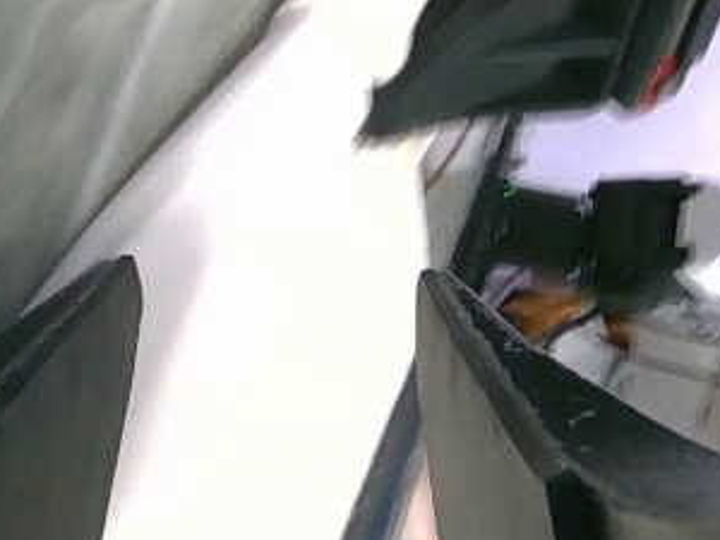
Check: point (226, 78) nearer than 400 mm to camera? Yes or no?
yes
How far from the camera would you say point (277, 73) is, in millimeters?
The depth is 196 mm.
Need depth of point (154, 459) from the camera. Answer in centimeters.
About 17.2 cm from the camera.
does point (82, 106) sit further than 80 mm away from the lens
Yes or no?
yes
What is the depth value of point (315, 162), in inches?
The depth is 8.9 in.
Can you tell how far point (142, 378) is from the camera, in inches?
6.5 in or so.
